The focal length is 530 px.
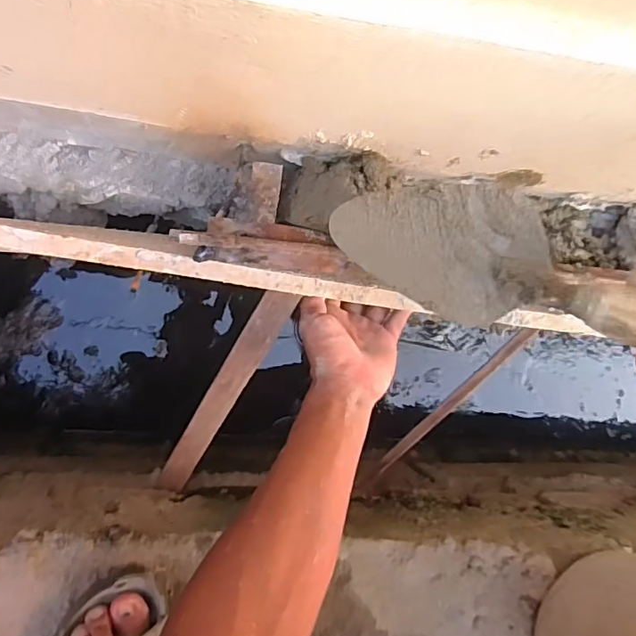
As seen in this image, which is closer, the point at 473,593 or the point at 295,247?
the point at 295,247

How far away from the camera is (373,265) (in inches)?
13.83

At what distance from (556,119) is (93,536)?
1.593 feet

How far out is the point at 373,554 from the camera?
532 millimetres

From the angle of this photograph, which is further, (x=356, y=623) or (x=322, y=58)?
(x=356, y=623)

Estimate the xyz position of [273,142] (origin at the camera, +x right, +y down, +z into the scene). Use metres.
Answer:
(-0.035, -0.136, 0.399)

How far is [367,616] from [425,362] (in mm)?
462

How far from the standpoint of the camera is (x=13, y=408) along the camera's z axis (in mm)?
743

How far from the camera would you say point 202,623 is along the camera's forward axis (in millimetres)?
324

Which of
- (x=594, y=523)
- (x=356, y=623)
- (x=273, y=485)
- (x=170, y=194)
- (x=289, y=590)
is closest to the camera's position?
(x=289, y=590)

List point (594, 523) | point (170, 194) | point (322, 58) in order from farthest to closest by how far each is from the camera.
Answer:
point (594, 523) → point (170, 194) → point (322, 58)

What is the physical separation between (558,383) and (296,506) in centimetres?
74.8

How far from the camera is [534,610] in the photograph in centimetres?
56.5

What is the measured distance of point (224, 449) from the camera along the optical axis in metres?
0.750

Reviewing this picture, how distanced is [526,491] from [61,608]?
58.4 cm

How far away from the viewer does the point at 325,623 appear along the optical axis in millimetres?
520

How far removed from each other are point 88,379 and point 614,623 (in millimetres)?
680

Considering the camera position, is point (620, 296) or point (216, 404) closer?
point (620, 296)

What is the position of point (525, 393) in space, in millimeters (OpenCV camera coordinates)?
(362, 130, 972)

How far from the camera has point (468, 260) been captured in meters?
0.346

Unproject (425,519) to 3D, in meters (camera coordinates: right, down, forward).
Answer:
(0.115, 0.218, 0.599)

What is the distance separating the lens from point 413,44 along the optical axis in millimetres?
243

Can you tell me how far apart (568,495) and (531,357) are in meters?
0.284
